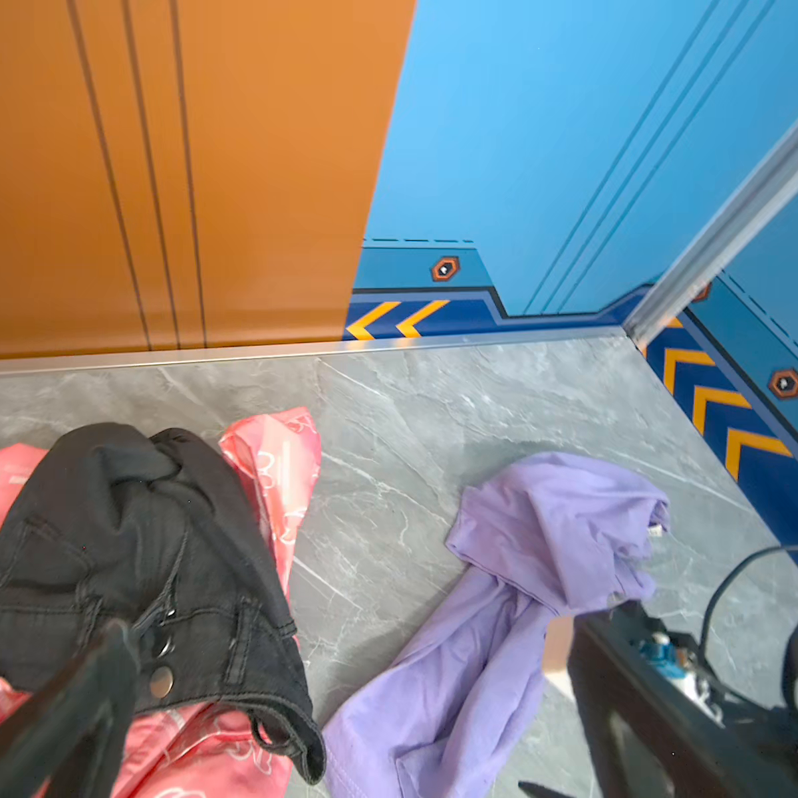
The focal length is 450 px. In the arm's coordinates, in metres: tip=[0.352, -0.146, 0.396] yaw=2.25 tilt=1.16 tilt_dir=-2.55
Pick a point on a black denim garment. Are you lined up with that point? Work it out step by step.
Black denim garment: at (128, 536)
Spot straight below the gripper: (274, 742)
Offset right in the picture: about -0.125 m
Offset up in the picture: about 0.116 m
Picture right, in the arm's axes = (cos(yaw), sin(yaw)) = (cos(2.25), sin(2.25)) = (-0.628, 0.778)
Picture up, in the arm's axes = (-sin(yaw), cos(yaw)) = (-0.778, -0.628)
Move = offset right * picture right + offset up * picture up = -0.125 * (-0.628, 0.778) + 0.116 * (-0.778, -0.628) = (-0.012, -0.170) m
Goal = tip + move = (0.352, -0.146) + (-0.012, -0.170) = (0.340, -0.316) m
Distance to move = sqrt((-0.012)^2 + (-0.170)^2) = 0.170 m
Lined up (within 0.02 m)? 0.170 >= 0.02, so no
